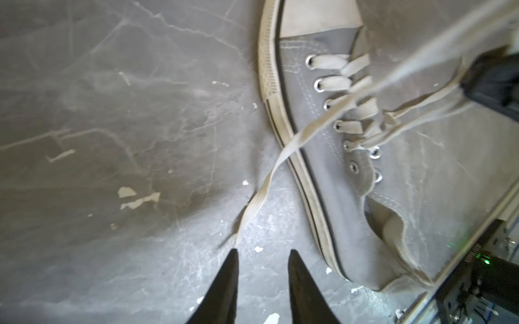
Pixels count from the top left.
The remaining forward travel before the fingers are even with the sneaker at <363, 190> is 41 mm.
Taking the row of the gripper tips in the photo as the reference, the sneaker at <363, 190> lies above it.
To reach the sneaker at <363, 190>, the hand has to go right.
